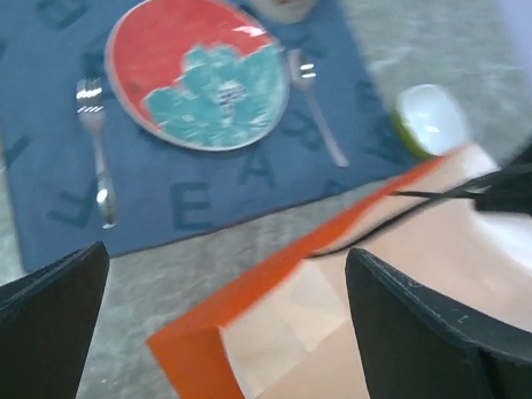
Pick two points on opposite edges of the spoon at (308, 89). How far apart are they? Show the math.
Actual size ~ 16.5 cm
Edge pixels: (294, 50), (335, 163)
Size in pixels = sqrt((335 - 294)**2 + (163 - 50)**2) = 120 px
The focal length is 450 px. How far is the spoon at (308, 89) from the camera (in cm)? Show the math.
Depth = focal length * actual size / size in pixels = 450 * 16.5 / 120 = 61.9 cm
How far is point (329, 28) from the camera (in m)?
0.658
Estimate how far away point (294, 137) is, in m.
0.574
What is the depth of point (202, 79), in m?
0.548
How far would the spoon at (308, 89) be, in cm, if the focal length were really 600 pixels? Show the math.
Depth = focal length * actual size / size in pixels = 600 * 16.5 / 120 = 82.5 cm
